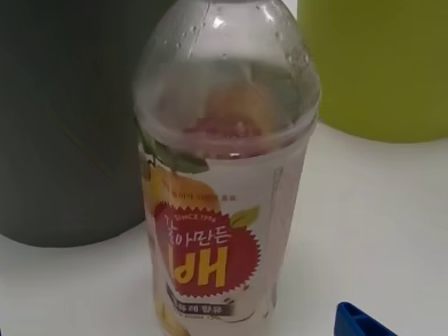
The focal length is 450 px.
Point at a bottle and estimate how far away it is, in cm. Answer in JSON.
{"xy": [228, 101], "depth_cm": 13.6}
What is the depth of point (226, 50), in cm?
13.3
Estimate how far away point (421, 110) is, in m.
0.334
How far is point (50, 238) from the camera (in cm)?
28.9
